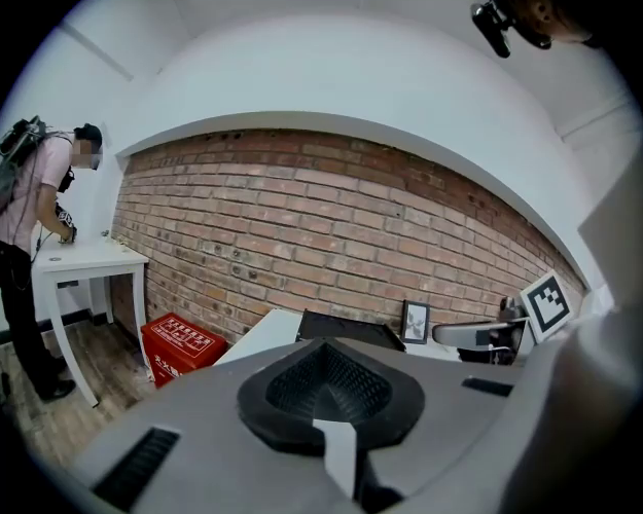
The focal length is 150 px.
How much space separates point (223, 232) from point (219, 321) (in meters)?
0.379

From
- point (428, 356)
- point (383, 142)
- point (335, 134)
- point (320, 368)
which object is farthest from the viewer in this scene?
point (335, 134)

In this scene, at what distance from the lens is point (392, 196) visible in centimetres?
52.4

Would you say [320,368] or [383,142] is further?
[383,142]

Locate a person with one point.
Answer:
[30, 230]

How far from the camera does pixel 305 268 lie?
54.6cm

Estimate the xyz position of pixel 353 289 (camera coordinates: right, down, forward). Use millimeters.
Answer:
(113, 115, 537)

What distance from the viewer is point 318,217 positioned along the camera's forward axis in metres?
0.543

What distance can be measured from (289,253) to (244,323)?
1.135 ft

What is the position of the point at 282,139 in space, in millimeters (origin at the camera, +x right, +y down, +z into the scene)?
(-161, -491, 543)

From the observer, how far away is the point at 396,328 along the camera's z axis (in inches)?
20.82

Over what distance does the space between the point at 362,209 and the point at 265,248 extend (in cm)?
38.0

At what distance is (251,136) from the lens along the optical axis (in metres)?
0.551

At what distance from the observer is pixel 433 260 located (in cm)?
51.8

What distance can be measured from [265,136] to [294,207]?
1.207 ft

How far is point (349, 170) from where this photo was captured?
531mm

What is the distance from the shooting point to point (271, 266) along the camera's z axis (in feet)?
1.815

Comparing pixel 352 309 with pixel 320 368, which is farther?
pixel 352 309
